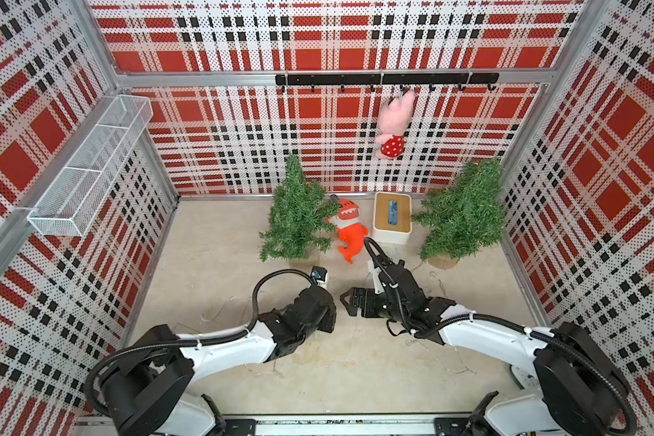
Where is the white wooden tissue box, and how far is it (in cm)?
(392, 223), 108.9 cm
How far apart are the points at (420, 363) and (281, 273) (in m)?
0.43
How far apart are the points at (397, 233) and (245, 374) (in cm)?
60.3
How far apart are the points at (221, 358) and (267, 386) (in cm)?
37.0
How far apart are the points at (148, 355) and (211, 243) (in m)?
0.67
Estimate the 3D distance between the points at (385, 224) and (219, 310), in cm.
56.9
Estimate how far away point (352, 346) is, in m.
0.88
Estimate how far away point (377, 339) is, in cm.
89.2
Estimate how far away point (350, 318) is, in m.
0.93
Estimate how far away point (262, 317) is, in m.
0.63
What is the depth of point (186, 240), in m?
1.13
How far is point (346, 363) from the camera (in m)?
0.85
